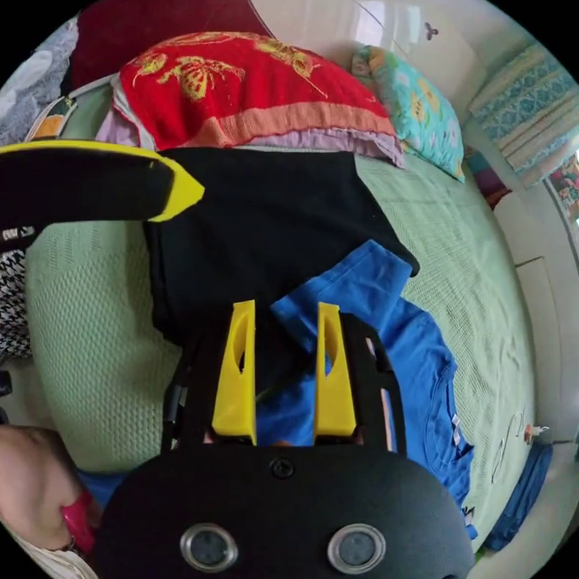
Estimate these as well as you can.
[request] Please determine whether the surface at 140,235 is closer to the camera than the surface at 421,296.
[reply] yes
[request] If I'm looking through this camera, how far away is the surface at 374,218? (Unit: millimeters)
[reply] 251 mm
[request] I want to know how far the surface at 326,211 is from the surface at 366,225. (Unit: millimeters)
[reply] 57 mm
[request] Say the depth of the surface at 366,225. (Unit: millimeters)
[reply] 240 mm
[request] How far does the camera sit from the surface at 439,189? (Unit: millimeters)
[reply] 442 mm
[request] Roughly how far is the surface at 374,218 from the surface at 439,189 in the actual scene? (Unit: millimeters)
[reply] 398 mm
